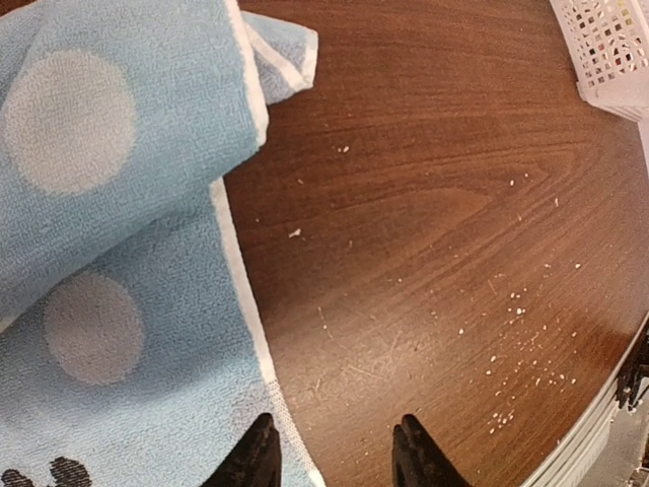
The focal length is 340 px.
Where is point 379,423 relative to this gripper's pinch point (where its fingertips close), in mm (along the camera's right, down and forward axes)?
(24, 39, 77)

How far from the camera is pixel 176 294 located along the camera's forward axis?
0.417 ft

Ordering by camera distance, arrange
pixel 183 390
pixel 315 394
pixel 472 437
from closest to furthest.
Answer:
pixel 183 390 → pixel 315 394 → pixel 472 437

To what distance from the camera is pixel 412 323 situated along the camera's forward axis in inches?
6.96

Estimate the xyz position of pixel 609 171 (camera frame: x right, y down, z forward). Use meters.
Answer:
(0.325, -0.096, 0.303)

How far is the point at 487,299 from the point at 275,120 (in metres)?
0.164

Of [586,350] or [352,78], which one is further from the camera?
[586,350]

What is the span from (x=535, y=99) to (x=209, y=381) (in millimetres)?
306

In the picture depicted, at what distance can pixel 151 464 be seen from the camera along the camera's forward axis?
0.119 m

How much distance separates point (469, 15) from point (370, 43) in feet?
0.359

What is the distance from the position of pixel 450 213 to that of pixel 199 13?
160 mm

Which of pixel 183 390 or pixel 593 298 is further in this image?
pixel 593 298

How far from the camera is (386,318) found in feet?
0.557

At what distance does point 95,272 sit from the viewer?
112 mm

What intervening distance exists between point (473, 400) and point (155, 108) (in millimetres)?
235

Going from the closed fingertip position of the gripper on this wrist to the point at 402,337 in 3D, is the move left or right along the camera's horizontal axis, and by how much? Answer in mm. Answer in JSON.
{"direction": "right", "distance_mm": 35}

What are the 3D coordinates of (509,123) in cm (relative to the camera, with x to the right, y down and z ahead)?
(12.9, -9.5, 21.4)

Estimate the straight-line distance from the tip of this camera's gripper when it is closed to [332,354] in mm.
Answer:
65

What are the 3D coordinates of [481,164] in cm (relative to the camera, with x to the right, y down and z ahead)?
(9.4, -5.7, 19.9)

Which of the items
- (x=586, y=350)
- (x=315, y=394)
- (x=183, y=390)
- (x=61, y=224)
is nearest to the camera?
(x=61, y=224)

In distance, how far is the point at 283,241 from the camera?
14.7 cm

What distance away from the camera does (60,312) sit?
10.5 centimetres

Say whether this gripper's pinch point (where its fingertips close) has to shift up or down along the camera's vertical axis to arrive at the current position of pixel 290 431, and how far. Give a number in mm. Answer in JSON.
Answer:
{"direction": "down", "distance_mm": 31}

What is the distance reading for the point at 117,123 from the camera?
89mm

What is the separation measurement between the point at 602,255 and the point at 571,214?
0.091 metres

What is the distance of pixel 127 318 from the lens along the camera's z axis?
11.8cm

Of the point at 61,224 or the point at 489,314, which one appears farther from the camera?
the point at 489,314
